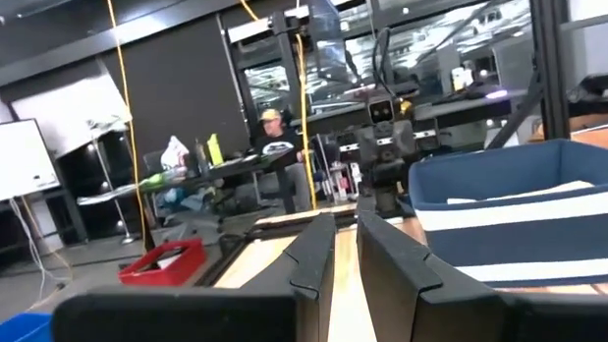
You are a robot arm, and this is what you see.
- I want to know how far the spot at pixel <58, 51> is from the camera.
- About 343 cm
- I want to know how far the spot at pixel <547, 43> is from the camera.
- About 67 cm
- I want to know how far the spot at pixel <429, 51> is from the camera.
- About 354 cm
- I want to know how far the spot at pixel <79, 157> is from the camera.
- About 369 cm
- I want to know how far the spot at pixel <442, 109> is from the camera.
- About 118 cm
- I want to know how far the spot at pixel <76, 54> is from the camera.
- About 343 cm
